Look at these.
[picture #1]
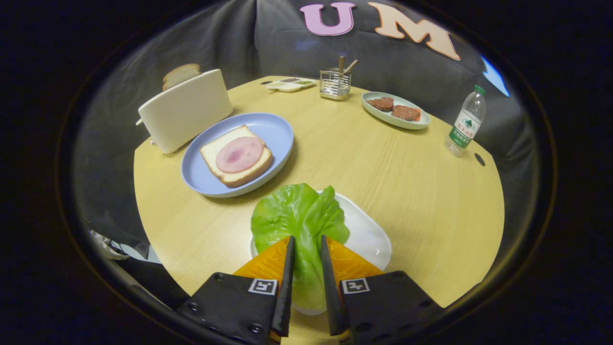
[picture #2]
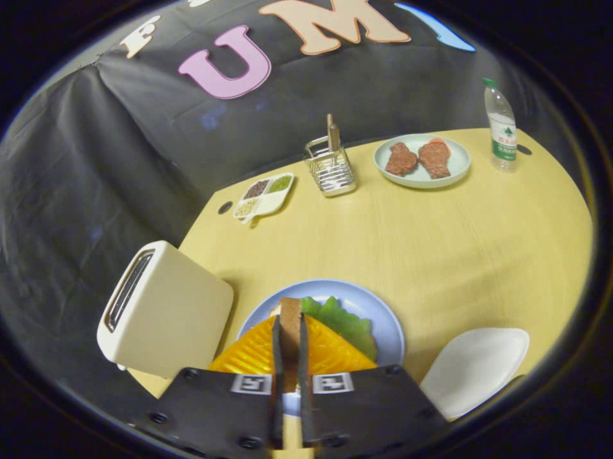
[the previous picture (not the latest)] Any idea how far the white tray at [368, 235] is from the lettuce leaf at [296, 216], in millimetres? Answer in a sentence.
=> In the real scene, the white tray at [368, 235] and the lettuce leaf at [296, 216] are separated by 90 millimeters, point to point.
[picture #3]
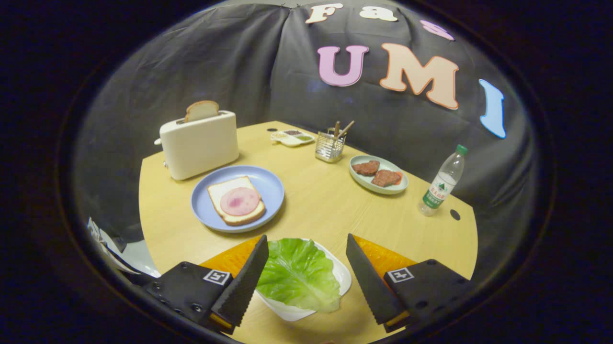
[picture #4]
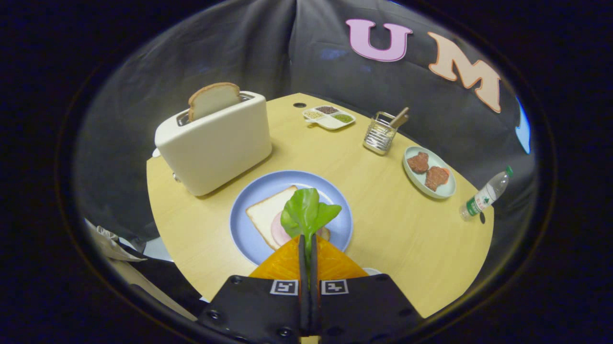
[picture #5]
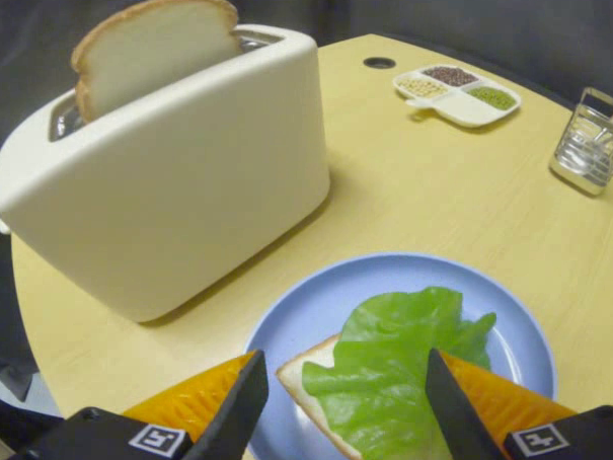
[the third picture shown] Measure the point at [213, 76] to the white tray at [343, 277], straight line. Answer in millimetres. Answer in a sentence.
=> The distance separating the point at [213, 76] and the white tray at [343, 277] is roughly 1071 millimeters.
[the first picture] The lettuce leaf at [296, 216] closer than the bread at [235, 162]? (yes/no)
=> Yes.
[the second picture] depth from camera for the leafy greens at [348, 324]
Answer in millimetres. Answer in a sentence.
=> As far as I can tell, the leafy greens at [348, 324] are 196 millimeters from the camera.
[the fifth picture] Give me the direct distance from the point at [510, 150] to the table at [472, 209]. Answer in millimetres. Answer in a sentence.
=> The segment joining the point at [510, 150] and the table at [472, 209] has a length of 128 millimeters.
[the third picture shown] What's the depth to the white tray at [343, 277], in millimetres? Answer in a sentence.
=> The white tray at [343, 277] appears at a camera distance of 185 millimeters.
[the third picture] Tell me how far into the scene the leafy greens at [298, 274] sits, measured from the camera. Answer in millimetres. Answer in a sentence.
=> The depth of the leafy greens at [298, 274] is 186 millimeters.
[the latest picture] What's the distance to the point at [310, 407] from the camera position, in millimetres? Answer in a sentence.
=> The point at [310, 407] has a depth from the camera of 171 millimeters.
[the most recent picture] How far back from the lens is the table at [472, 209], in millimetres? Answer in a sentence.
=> From where the picture was taken, the table at [472, 209] is about 283 millimeters away.
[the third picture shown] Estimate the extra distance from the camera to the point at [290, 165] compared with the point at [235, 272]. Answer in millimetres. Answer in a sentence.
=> Taking the point at [235, 272] as the reference, the point at [290, 165] is farther away by 412 millimeters.
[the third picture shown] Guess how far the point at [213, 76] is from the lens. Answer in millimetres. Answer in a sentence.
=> From the lens, the point at [213, 76] is about 557 millimeters away.
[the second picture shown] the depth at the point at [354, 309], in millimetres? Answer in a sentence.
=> The distance from the camera to the point at [354, 309] is 217 millimeters.
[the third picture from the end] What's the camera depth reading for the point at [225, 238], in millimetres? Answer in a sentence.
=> The picture puts the point at [225, 238] at a depth of 234 millimeters.
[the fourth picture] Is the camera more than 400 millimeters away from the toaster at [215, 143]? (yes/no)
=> No.
